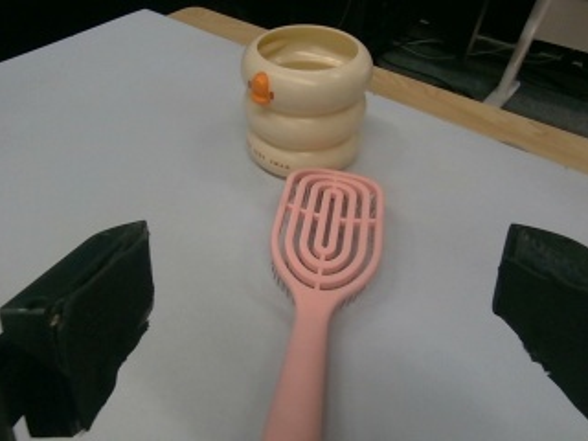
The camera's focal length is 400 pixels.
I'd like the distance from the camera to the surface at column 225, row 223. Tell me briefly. About 31.2 cm.
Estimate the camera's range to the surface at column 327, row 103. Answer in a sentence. It's 28.9 cm away.
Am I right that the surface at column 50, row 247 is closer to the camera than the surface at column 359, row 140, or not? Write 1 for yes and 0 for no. 1
